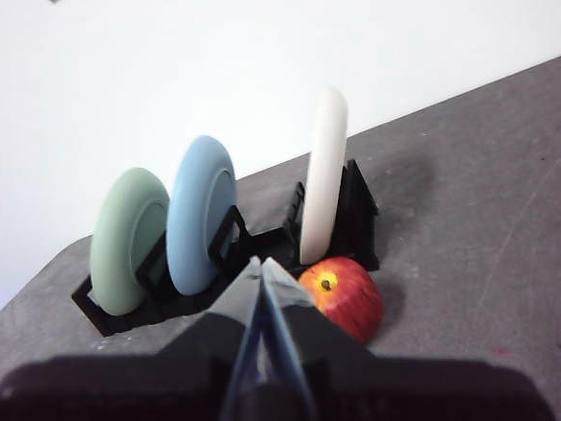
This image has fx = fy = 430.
Q: The apple, left of the hand or right of it?
A: Right.
Q: The light blue plate at (x=204, y=186), left of the hand or right of it?
A: Left.
Q: Along the tool's pointing axis, how far past the tip is the light blue plate at (x=204, y=186)? Give it in cm.
A: 31.8 cm.
Q: By how much should the gripper move forward to bring its tips level with the apple? Give it in cm.
A: 18.2 cm.
